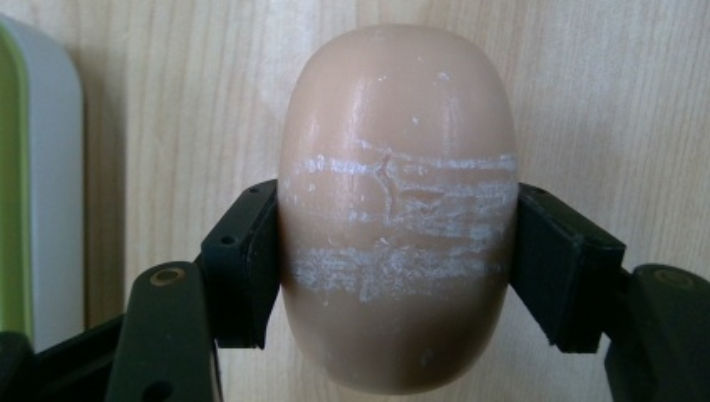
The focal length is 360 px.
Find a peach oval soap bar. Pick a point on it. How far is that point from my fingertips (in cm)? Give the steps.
Where the fingertips would meet: at (388, 221), depth ≈ 11.2 cm
Peach oval soap bar: at (397, 181), depth ≈ 7.4 cm
Ahead = object depth - fingertip depth = 7.4 - 11.2 = -3.8 cm
Right of the fingertips ≈ -0.2 cm
Down from the fingertips ≈ -1.0 cm
Total distance = √(ahead² + right² + down²) = √((-3.8)² + (-0.2)² + (-1.0)²) = 3.9 cm
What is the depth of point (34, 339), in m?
0.105
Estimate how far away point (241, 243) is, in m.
0.069
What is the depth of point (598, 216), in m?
0.120
